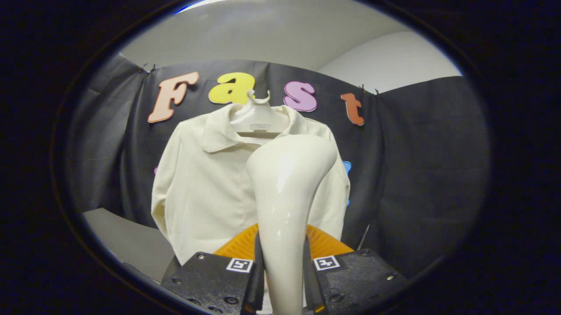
nearer to lens (the surface at column 369, row 84 / the garment steamer at column 287, row 192): garment steamer at column 287, row 192
the surface at column 356, row 83 camera distance (centimeters): 119.3
the surface at column 236, row 233 depth (centimeters): 23.2
nearer the camera, the surface at column 209, row 141 or the surface at column 305, row 73: surface at column 209, row 141
